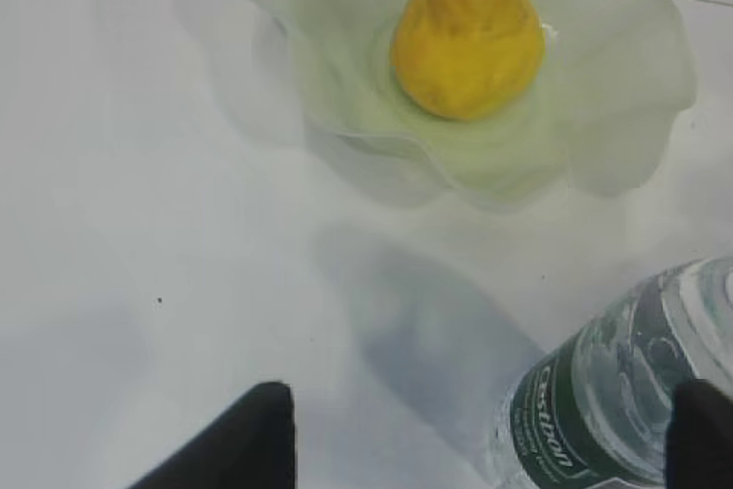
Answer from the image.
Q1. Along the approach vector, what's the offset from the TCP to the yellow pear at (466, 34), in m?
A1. 0.238 m.

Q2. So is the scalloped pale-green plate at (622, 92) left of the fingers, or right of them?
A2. Right.

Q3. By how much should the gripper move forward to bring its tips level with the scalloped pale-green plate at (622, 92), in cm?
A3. 30.0 cm.

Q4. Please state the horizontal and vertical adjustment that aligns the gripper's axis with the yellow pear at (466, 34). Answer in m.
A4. 0.005 m left / 0.038 m up.

